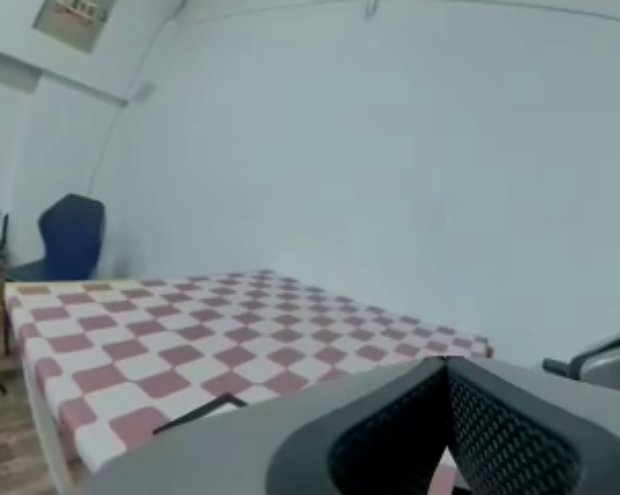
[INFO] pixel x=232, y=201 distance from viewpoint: 65.1 in.
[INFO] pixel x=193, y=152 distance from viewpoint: 73.0 in.
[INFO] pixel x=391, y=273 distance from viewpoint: 46.4 in.
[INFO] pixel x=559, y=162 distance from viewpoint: 31.2 in.
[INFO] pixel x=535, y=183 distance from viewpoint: 33.4 in.
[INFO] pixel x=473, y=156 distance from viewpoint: 38.3 in.
